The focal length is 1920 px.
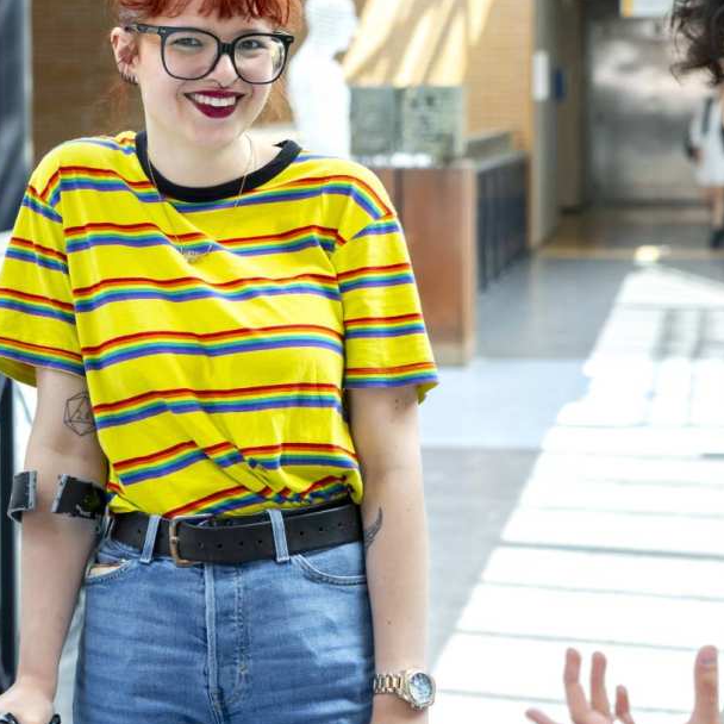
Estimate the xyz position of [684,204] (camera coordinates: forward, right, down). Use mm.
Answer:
(26895, 4455, -2184)

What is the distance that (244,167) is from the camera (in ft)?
5.81

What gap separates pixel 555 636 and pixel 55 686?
3769 mm

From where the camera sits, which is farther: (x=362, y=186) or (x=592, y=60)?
(x=592, y=60)

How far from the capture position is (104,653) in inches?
69.0

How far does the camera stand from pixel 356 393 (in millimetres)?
1763

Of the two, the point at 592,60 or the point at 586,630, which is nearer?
the point at 586,630

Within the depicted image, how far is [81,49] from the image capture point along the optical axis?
807 inches

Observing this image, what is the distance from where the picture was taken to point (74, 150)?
71.1 inches

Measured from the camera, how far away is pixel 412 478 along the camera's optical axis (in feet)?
5.85

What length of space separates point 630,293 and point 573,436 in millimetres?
6053

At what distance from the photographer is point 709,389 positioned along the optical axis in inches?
387

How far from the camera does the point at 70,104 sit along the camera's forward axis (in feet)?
67.5

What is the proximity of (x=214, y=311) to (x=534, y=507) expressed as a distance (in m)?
5.57

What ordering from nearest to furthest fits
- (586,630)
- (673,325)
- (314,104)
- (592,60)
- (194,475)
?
(194,475) → (586,630) → (314,104) → (673,325) → (592,60)

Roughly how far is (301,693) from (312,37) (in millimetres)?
8162

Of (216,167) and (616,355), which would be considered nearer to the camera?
(216,167)

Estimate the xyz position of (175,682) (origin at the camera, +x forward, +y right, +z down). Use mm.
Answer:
(1713, -167, 288)

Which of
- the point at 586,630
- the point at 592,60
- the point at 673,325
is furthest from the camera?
the point at 592,60

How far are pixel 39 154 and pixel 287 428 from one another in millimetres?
18777

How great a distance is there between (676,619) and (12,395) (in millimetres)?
2060

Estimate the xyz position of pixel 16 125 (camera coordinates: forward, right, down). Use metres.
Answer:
(8.70, -1.58, -1.08)

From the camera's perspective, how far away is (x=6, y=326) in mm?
1810
